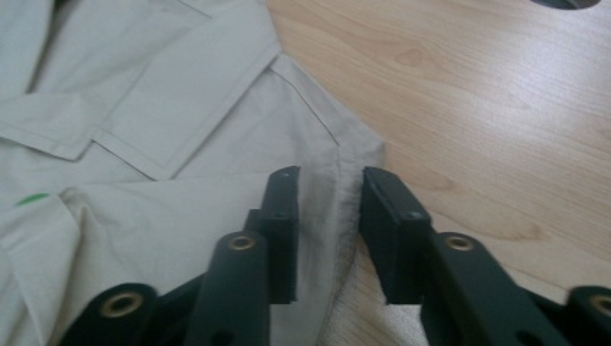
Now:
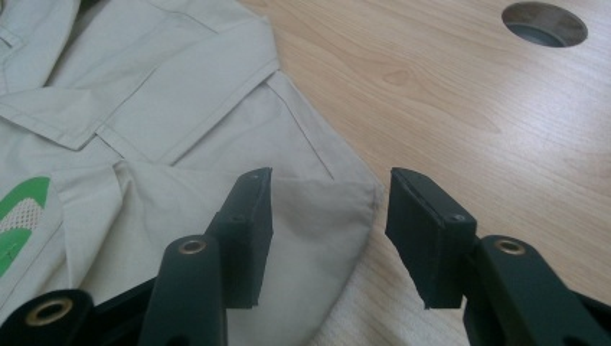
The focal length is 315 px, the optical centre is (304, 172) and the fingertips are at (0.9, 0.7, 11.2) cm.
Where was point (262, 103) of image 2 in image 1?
[270, 90]
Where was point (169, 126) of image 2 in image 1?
[173, 124]
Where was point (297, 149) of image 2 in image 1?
[314, 136]
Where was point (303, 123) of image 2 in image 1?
[316, 107]
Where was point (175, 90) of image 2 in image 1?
[173, 84]
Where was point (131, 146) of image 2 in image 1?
[135, 150]
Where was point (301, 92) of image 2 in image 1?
[309, 74]
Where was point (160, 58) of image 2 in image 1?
[151, 49]
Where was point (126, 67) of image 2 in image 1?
[114, 62]
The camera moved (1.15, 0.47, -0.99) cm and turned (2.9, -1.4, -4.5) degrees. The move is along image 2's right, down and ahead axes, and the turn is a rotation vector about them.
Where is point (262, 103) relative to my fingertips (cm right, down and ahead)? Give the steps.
Match in image 1: (270, 90)
Lens distortion: small
Without the rotation = (270, 90) rotated by (-2.9, 1.4, 4.5) degrees = (284, 105)
Shift in x = 284 - 262 = 22 px
Pixels from centre = 284 - 304 = -20 px
Depth = (focal length × move right - pixels from centre × move ahead) / shift = (315 × 1.15 - (-20) × (-0.99)) / 22 = (362.25 - 19.8) / 22 = 342.45 / 22 = 15.6 cm
Right of the camera = (x - centre x) × depth / focal length = (262 - 304) × 15.6 / 315 = -2.1 cm
Down from the camera = (y - centre y) × depth / focal length = (103 - 172) × 15.6 / 315 = -3.4 cm
From the fingertips = (right, down, depth) - fingertips = (-2.1, -3.4, 15.6) - (0.9, 0.7, 11.2) = (-3.0, -4.1, 4.4) cm
Between the fingers? no
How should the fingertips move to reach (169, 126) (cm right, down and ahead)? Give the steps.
Match in image 1: (173, 124)
Lens distortion: small
Without the rotation = (173, 124) rotated by (-2.9, 1.4, 4.5) degrees = (186, 131)
Shift in x = 186 - 169 = 17 px
Pixels from centre = 186 - 304 = -118 px
Depth = (focal length × move right - pixels from centre × move ahead) / shift = (315 × 1.15 - (-118) × (-0.99)) / 17 = (362.25 - 116.82) / 17 = 245.43 / 17 = 14.4 cm
Right of the camera = (x - centre x) × depth / focal length = (169 - 304) × 14.4 / 315 = -6.2 cm
Down from the camera = (y - centre y) × depth / focal length = (126 - 172) × 14.4 / 315 = -2.1 cm
From the fingertips = (right, down, depth) - fingertips = (-6.2, -2.1, 14.4) - (0.9, 0.7, 11.2) = (-7.1, -2.8, 3.2) cm
Between the fingers? no
